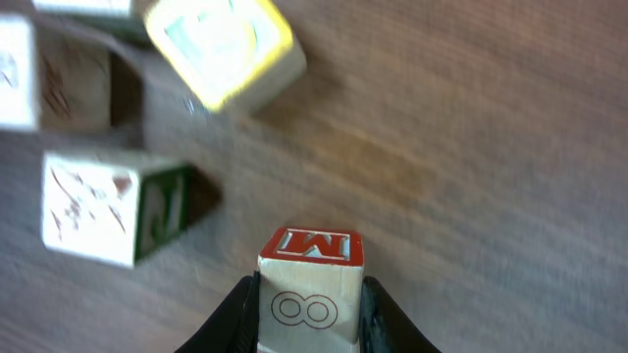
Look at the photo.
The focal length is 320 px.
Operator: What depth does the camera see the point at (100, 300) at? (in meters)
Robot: 0.132 meters
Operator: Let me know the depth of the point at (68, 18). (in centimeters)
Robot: 9.2 centimeters
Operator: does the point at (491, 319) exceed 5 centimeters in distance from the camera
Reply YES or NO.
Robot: YES
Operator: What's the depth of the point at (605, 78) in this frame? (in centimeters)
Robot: 10.1 centimeters
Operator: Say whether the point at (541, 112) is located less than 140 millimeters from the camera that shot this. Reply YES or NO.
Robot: YES
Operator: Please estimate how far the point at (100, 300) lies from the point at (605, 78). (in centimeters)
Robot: 20.3 centimeters
